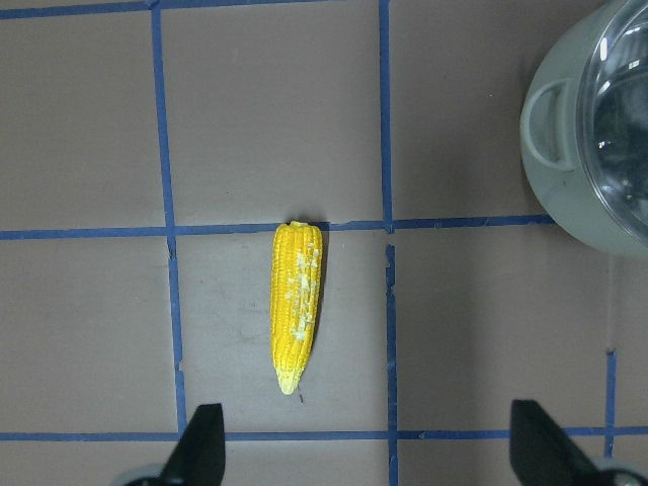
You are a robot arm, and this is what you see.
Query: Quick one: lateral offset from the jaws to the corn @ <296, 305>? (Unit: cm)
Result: left 4.5
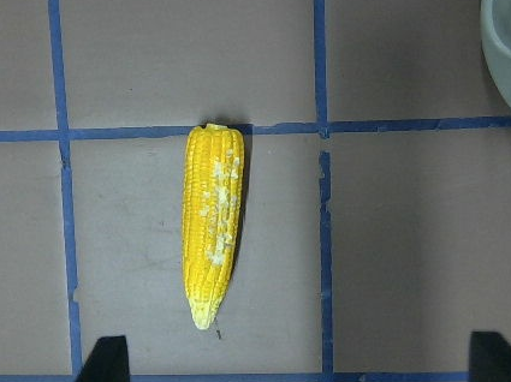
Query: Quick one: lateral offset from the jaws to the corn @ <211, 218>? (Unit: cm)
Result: left 4.8
